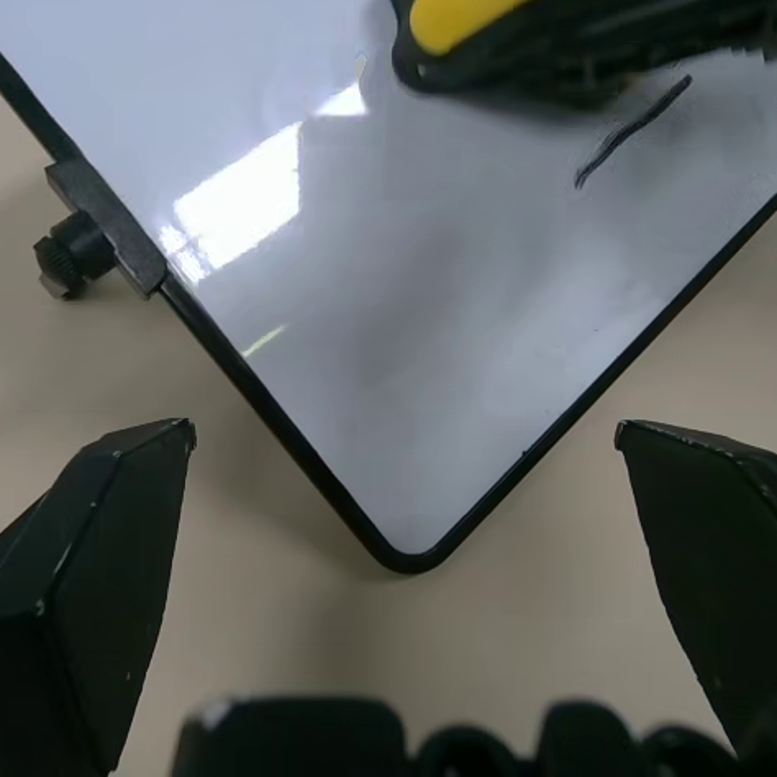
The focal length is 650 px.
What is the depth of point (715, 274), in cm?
19.9
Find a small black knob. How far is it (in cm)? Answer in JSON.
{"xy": [77, 253], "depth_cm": 12.9}
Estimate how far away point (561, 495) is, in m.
0.165
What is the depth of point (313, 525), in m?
0.167
